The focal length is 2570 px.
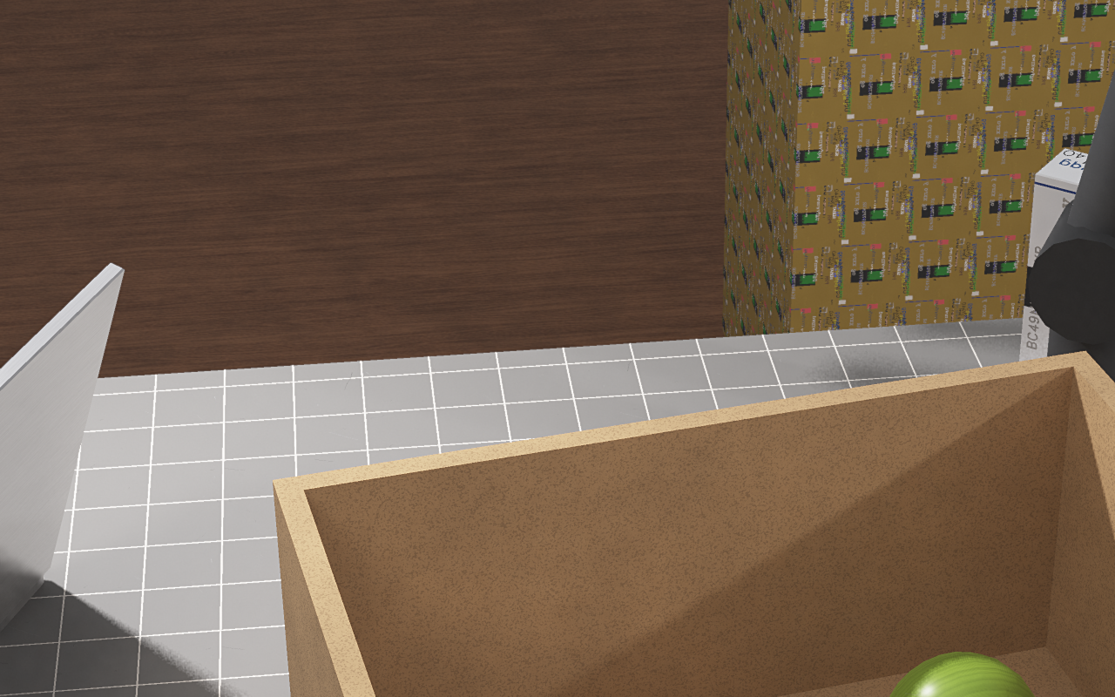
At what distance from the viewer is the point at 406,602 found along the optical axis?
119.9 centimetres

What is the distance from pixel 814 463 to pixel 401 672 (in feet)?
0.721

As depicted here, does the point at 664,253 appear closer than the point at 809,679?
No

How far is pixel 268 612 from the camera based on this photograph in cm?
136.2

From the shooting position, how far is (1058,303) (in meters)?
1.313

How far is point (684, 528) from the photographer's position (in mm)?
1221

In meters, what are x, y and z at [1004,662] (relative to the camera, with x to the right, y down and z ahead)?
(0.228, 0.160, 1.309)

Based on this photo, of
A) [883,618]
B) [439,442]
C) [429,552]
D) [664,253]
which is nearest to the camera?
[429,552]

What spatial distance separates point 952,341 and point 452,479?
1.718ft

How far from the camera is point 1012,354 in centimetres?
158.6

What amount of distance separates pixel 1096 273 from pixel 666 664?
0.963 feet

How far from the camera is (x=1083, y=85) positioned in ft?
8.676

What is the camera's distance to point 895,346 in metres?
1.596

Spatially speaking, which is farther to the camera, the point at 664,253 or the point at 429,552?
the point at 664,253

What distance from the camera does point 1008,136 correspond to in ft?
8.742

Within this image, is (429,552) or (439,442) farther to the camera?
(439,442)

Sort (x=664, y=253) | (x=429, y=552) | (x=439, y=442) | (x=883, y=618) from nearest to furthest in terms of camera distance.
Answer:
(x=429, y=552) → (x=883, y=618) → (x=439, y=442) → (x=664, y=253)

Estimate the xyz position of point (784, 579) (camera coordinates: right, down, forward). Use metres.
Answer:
(0.111, 0.113, 1.253)

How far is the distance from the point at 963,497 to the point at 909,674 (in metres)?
0.105

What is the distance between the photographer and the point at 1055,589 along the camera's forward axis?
1298 millimetres

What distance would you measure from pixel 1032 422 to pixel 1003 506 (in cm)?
4.8

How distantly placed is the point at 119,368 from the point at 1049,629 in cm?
204.5

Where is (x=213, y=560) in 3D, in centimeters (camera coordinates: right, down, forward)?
(-18.8, 11.6, 140.5)
